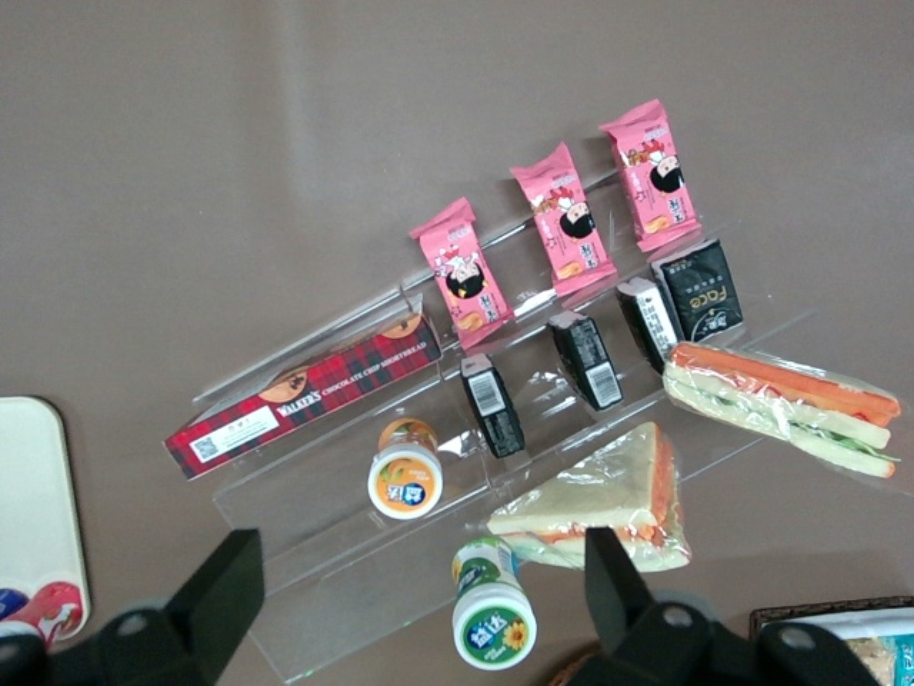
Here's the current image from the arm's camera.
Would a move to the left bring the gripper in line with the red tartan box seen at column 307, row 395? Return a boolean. True
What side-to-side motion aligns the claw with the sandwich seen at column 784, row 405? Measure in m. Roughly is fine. About 0.22 m right.
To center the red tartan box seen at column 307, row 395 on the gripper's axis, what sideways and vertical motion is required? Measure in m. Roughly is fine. Shift 0.12 m left and 0.03 m down.
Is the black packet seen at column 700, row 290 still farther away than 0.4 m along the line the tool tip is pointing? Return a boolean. False
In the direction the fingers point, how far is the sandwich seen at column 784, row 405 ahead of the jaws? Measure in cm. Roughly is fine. Around 21 cm forward.
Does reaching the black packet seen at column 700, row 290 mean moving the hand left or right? The black packet seen at column 700, row 290? right.
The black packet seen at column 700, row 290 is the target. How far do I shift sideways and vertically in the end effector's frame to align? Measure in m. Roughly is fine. Move the gripper 0.20 m right and 0.06 m up.
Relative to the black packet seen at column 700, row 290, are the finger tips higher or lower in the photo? The finger tips are lower in the photo.
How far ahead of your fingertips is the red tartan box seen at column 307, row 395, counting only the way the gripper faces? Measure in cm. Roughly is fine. It's 29 cm.
